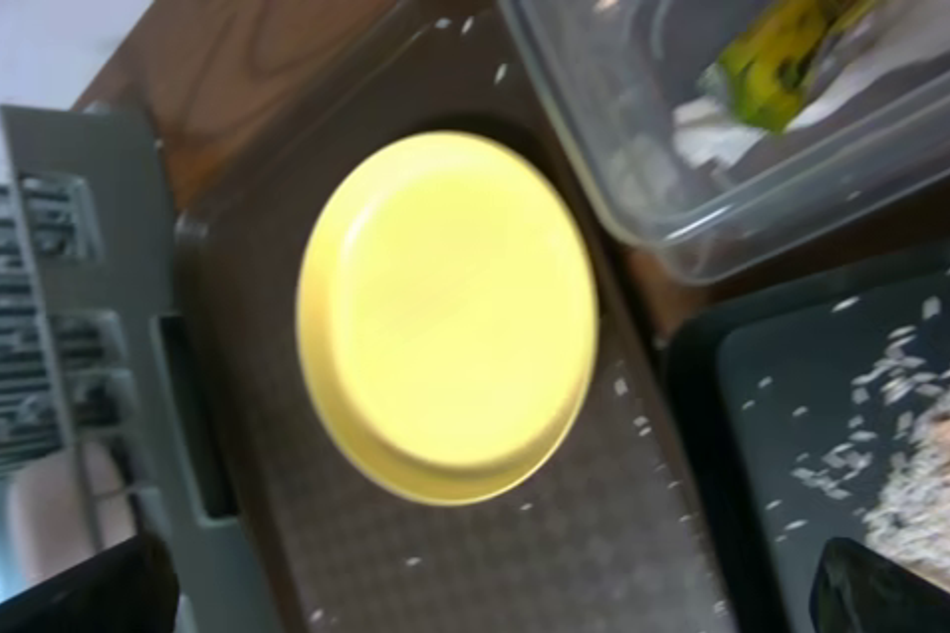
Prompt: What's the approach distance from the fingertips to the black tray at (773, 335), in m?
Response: 0.165

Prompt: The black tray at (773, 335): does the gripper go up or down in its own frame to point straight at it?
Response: down

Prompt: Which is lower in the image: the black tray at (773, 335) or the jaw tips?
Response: the jaw tips

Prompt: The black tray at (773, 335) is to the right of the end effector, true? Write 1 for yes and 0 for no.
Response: 1

